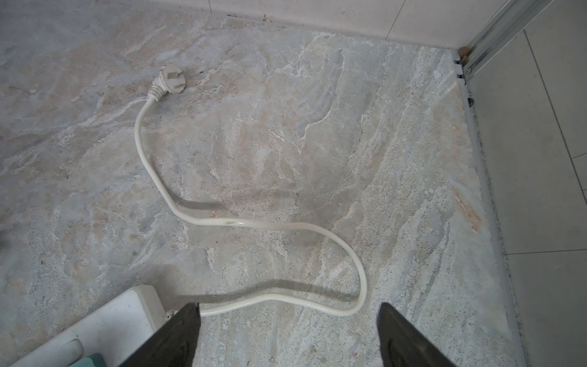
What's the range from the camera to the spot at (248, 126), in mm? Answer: around 281 millimeters
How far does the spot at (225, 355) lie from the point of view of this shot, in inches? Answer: around 7.9 inches
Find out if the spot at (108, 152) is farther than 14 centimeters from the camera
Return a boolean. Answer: true
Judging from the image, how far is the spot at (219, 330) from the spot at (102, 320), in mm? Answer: around 100 millimeters
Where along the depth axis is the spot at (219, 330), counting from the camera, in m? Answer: around 0.206 meters
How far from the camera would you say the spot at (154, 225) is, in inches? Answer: around 9.1 inches
